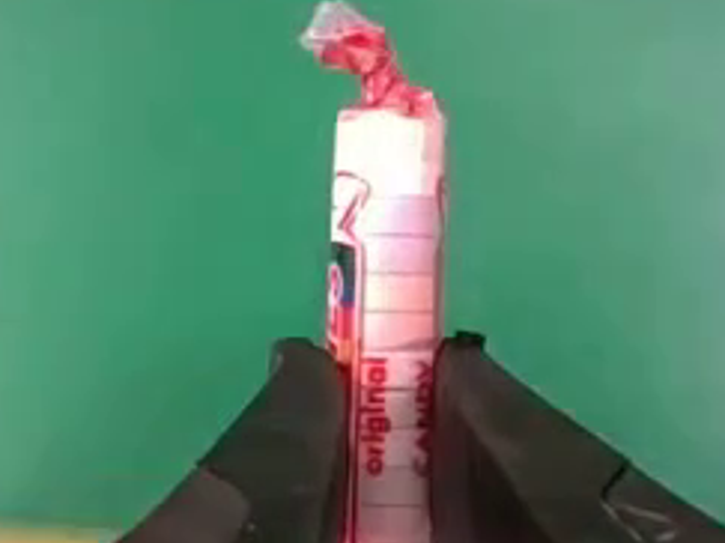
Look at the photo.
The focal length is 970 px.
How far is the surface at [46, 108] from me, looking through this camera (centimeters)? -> 25.6 centimeters.
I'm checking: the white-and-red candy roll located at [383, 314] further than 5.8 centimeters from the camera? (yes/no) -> Yes.
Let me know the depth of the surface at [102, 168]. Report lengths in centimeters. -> 25.1 centimeters.
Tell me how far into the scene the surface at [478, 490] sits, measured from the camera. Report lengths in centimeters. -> 8.3 centimeters.
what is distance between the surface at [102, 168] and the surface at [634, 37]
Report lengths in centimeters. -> 13.7 centimeters.
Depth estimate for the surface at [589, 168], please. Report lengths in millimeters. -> 226 millimeters.
